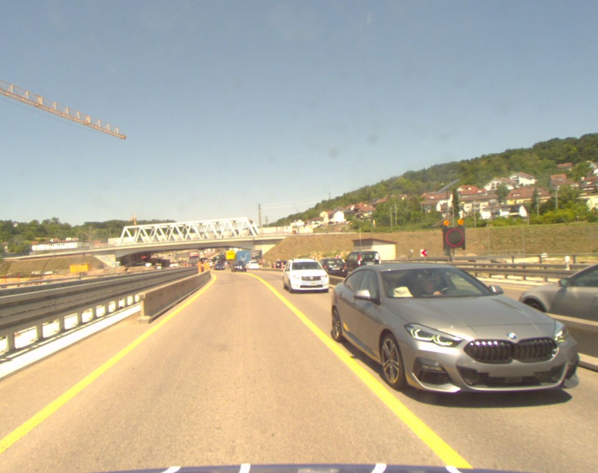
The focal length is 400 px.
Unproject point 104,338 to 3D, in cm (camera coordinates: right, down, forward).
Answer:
(-446, 231, 843)

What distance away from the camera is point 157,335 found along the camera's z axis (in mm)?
8724

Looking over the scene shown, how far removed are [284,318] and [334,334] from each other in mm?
3825

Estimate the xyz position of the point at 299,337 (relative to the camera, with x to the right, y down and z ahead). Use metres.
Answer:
(-0.05, 2.13, 8.37)

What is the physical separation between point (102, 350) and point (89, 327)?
275 cm

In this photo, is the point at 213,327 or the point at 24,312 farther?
the point at 213,327

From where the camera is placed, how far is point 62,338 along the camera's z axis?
7.98 m

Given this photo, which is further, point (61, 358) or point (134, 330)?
point (134, 330)

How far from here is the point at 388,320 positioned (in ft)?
17.8

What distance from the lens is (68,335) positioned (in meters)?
8.35

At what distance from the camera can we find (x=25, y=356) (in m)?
6.42

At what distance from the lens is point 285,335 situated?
871cm

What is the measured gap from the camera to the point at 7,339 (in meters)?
5.76

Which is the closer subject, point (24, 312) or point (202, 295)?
point (24, 312)

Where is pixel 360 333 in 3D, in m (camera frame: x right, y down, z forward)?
(0.81, 1.38, 5.72)

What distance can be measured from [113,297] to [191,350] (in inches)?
200

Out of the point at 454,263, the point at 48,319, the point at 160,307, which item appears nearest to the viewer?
the point at 48,319

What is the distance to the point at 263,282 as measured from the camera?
2780cm

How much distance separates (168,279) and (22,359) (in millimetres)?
14858

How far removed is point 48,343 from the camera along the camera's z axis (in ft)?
25.0

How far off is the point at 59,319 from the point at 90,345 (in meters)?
0.88

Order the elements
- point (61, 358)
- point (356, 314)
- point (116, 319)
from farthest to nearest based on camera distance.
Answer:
point (116, 319) > point (61, 358) > point (356, 314)

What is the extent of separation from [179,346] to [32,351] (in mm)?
2799
